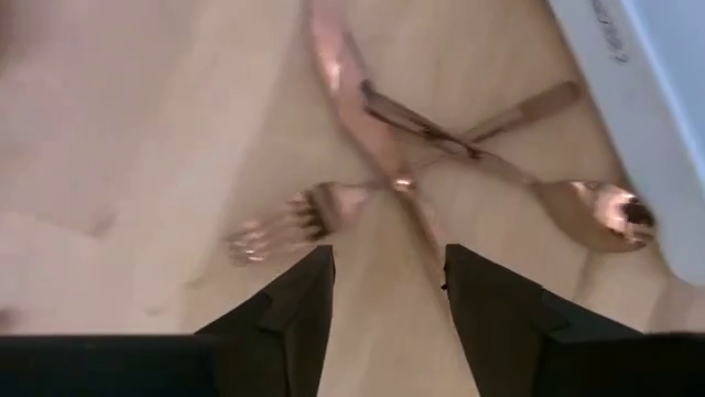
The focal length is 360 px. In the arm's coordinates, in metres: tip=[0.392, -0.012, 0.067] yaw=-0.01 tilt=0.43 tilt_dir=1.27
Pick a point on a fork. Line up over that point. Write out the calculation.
Fork: at (324, 207)
Spot straight below the gripper: (357, 248)
Error right in the image: about -0.017 m
Error up in the image: about 0.020 m
Image right, in the arm's axes = (cos(yaw), sin(yaw)) = (cos(-0.01), sin(-0.01)) = (1.000, -0.010)
Image up, in the arm's axes = (-sin(yaw), cos(yaw)) = (0.010, 1.000)
Move = error right * image right + error up * image up = -0.017 * (1.000, -0.010) + 0.020 * (0.010, 1.000) = (-0.017, 0.020) m
Target = tip + move = (0.392, -0.012) + (-0.017, 0.020) = (0.375, 0.008) m
Distance to move = sqrt((-0.017)^2 + 0.020^2) = 0.026 m
Already lined up (within 0.02 m)? 0.026 >= 0.02, so no
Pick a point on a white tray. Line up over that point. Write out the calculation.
White tray: at (635, 38)
Spot straight below the gripper: (357, 248)
Error right in the image: about 0.108 m
Error up in the image: about 0.089 m
Image right, in the arm's axes = (cos(yaw), sin(yaw)) = (cos(-0.01), sin(-0.01)) = (1.000, -0.010)
Image up, in the arm's axes = (-sin(yaw), cos(yaw)) = (0.010, 1.000)
Move = error right * image right + error up * image up = 0.108 * (1.000, -0.010) + 0.089 * (0.010, 1.000) = (0.109, 0.088) m
Target = tip + move = (0.392, -0.012) + (0.109, 0.088) = (0.501, 0.076) m
Distance to move = sqrt(0.109^2 + 0.088^2) = 0.140 m
Already lined up (within 0.02 m)? 0.140 >= 0.02, so no
